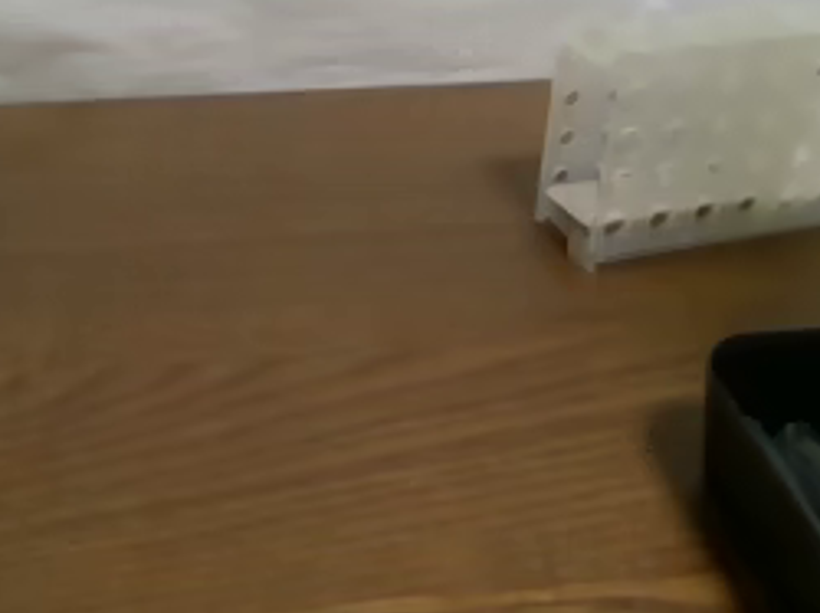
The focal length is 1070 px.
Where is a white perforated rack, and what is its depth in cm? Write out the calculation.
Position in the image: (746, 126)
Endpoints: (731, 11), (767, 231)
Span in pixels = √((767 - 731)² + (231 - 11)²) = 223 px
Actual span ≈ 9.9 cm
Distance from the camera = focal length × actual span / span in pixels = 1070 × 9.9 / 223 = 47.5 cm
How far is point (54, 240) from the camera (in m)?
0.48
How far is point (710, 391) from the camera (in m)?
0.33
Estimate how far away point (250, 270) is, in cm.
46.1
